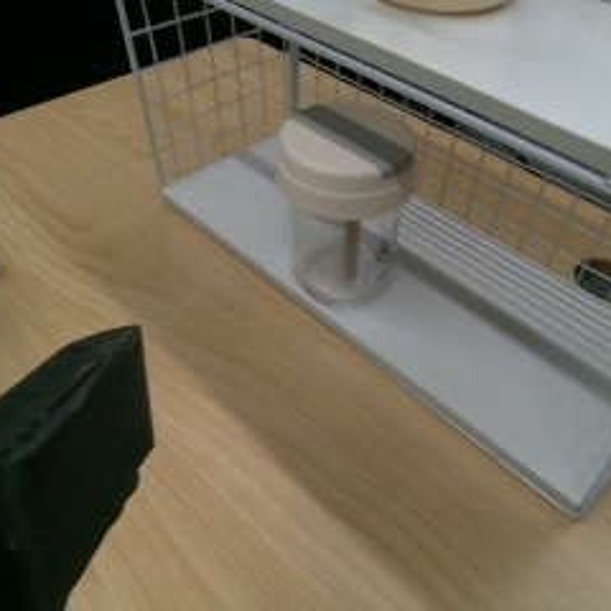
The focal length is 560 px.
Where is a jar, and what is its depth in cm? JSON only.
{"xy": [344, 171], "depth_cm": 29.2}
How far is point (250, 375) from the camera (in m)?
0.360
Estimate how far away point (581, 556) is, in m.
0.292
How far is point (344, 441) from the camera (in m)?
0.332
